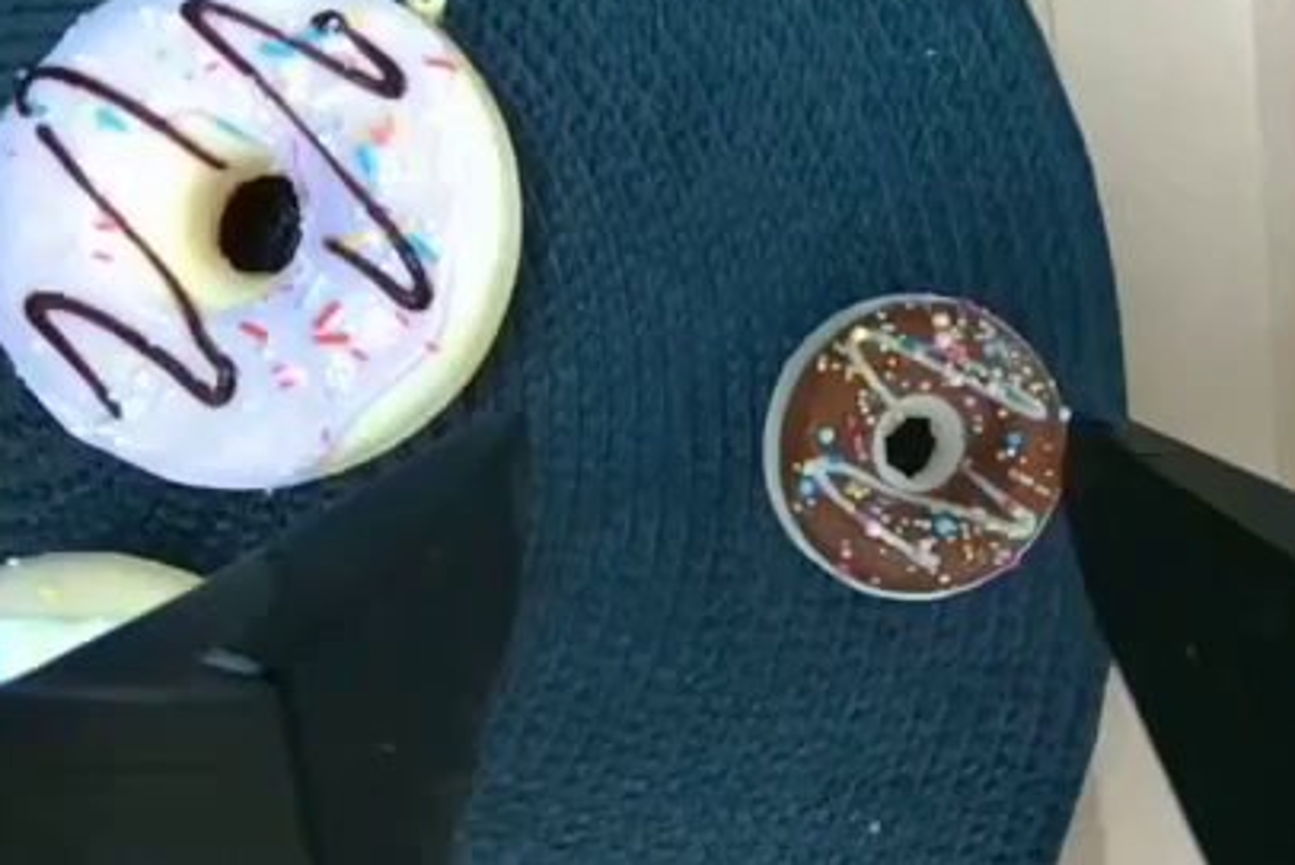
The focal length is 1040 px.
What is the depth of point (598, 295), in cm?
18.2
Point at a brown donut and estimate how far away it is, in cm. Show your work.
Position in the image: (913, 438)
Edges: (917, 298), (917, 598)
Size in pixels = 598 - 298 = 300 px
True size ≈ 4.7 cm
Depth = focal length · true size / size in pixels = 1040 · 4.7 / 300 = 16.3 cm
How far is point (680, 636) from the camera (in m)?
0.177
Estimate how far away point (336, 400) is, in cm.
15.2
